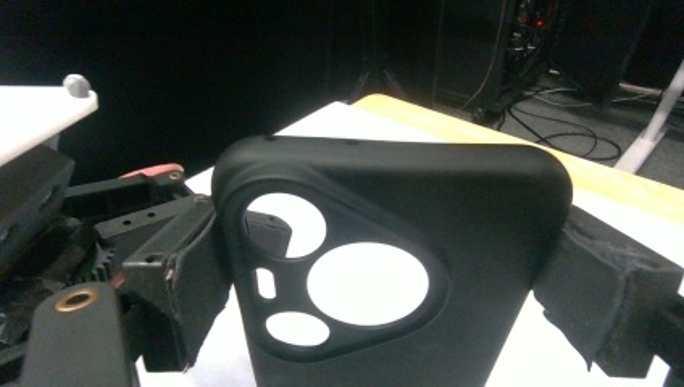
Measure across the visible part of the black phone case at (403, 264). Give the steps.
Actual size ~ 7.2 cm
Endpoints: (230, 259), (538, 268)
Apparent size = sqrt((538 - 230)**2 + (268 - 259)**2) = 308 px
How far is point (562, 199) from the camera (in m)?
0.072
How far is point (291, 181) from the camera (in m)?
0.072
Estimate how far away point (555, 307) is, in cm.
7.8
